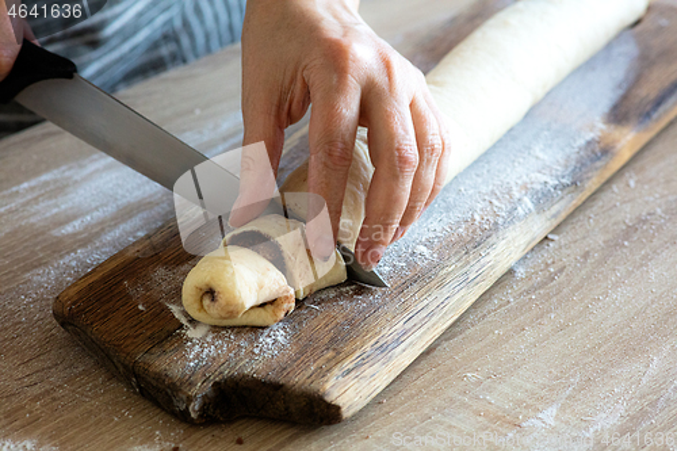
Question: So how long's the knife blade at column 136, row 141?
A: 7.9 inches B: 4.8 inches C: 2.9 inches
Answer: A

